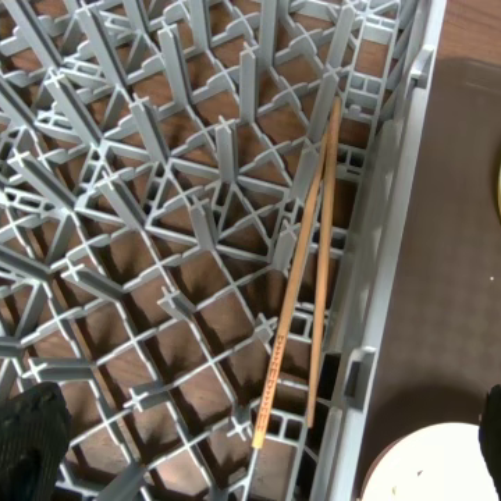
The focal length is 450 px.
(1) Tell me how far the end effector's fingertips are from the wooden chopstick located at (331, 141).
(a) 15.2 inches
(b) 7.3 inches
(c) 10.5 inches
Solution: (c) 10.5 inches
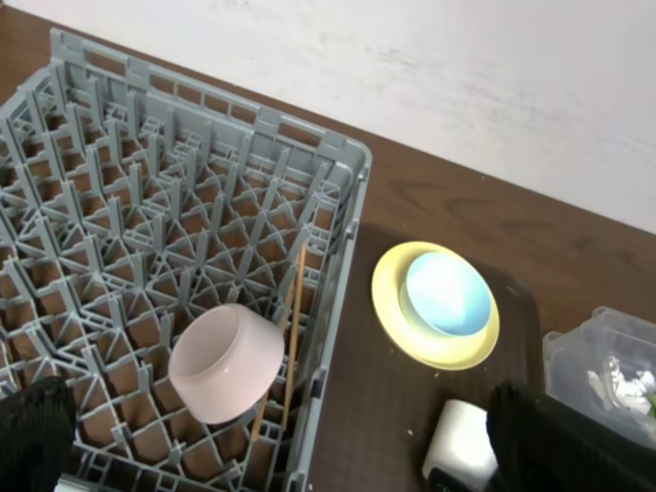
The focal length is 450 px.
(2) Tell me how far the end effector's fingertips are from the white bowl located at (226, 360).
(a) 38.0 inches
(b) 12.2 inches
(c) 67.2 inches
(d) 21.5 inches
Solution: (b) 12.2 inches
